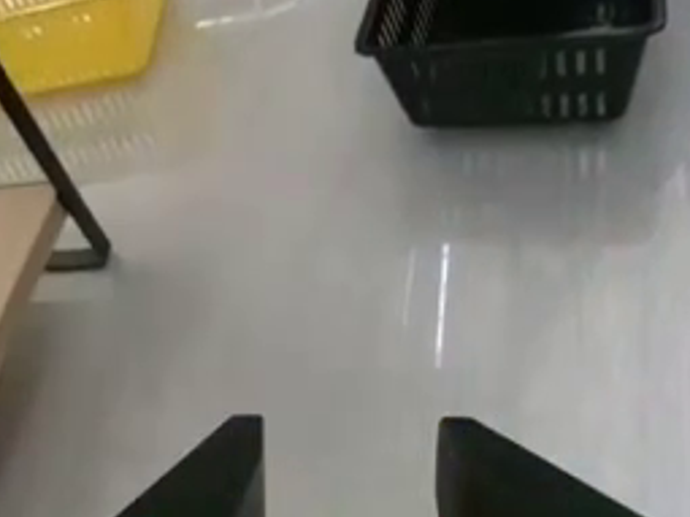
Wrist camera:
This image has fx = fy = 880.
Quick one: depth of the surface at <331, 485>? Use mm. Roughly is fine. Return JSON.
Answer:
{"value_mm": 284}
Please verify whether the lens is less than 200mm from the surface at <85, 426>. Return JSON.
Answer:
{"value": false}
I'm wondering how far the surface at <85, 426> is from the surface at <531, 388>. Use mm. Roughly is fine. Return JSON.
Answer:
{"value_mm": 163}
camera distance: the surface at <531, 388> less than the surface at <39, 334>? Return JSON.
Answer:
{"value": true}
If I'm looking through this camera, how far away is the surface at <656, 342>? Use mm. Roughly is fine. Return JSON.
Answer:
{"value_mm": 295}
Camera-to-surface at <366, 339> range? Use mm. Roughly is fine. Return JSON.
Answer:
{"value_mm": 321}
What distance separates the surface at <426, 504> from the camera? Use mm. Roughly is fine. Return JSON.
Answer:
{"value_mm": 274}
